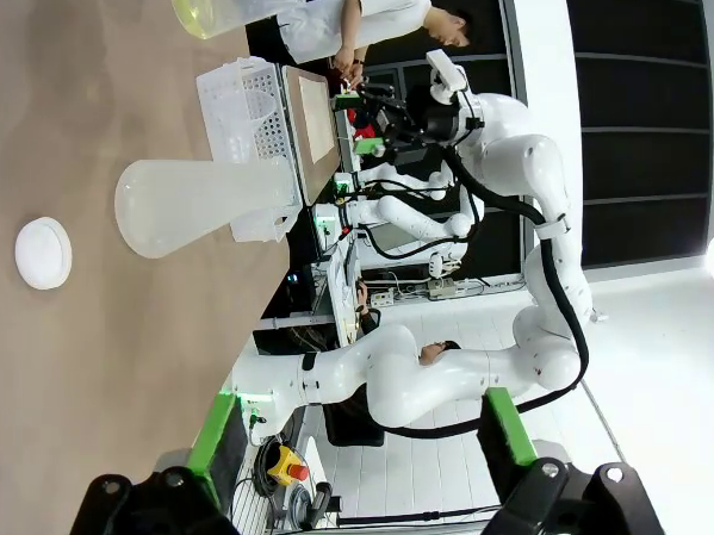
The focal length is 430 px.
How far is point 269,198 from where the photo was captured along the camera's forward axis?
14.76 inches

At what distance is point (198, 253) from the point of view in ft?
1.77

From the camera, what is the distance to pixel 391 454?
2922mm

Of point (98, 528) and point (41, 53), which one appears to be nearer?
point (98, 528)

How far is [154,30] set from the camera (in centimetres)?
44.3

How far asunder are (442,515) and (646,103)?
457.9 centimetres

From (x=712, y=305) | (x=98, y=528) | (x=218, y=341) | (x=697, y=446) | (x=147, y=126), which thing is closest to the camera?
(x=98, y=528)

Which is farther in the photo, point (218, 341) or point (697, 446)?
point (697, 446)

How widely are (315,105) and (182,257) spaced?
1871mm

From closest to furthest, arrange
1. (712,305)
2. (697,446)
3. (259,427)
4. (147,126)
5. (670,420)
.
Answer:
(147,126) → (259,427) → (697,446) → (670,420) → (712,305)

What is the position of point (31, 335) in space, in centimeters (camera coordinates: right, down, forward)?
(-23.4, 4.6, 24.5)

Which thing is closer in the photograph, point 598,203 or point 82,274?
point 82,274

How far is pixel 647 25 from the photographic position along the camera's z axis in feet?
10.99

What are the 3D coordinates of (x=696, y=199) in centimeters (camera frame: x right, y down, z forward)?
(422.2, -88.9, 414.5)

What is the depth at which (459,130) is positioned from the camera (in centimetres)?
62.1

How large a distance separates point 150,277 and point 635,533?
0.45m

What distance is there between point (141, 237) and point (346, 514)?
2.69 m

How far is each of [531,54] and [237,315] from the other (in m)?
4.05

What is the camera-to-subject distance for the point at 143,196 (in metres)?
0.38

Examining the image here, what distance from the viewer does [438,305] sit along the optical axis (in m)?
4.81

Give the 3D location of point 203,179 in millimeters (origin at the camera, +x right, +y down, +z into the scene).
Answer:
(-140, -81, 371)

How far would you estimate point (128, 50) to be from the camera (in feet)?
1.27

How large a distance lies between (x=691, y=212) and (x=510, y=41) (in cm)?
315.6
